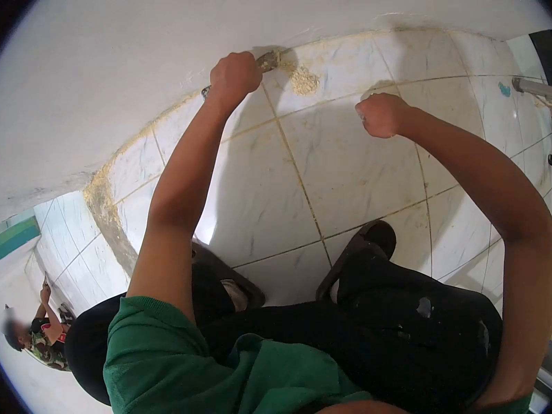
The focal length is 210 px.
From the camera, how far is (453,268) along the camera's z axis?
0.489 m

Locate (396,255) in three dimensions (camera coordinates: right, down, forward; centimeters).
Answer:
(31.9, 13.0, 48.6)

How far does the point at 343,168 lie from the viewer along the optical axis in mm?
445

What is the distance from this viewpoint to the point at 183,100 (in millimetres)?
424

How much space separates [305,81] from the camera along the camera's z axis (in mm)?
392

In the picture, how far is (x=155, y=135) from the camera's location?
452mm

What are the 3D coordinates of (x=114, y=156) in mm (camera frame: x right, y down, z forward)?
(-475, -147, 474)

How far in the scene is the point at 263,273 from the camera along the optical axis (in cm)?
52.7

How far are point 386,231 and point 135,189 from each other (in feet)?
2.165

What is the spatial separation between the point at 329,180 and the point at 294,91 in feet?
0.698

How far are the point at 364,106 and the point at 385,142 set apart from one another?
155mm

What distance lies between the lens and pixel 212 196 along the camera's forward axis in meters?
0.479

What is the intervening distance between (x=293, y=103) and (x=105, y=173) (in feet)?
1.886

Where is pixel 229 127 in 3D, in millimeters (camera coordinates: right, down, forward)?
(-104, -174, 437)

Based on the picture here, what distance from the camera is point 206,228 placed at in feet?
1.657

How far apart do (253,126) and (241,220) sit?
0.217 metres

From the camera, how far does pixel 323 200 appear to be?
46.9 centimetres
